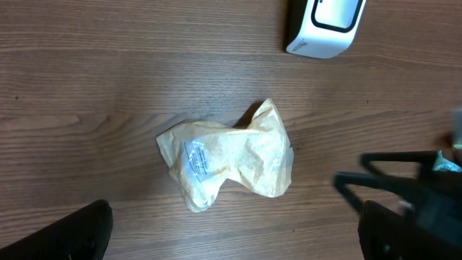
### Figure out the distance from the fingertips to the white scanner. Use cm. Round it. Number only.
32

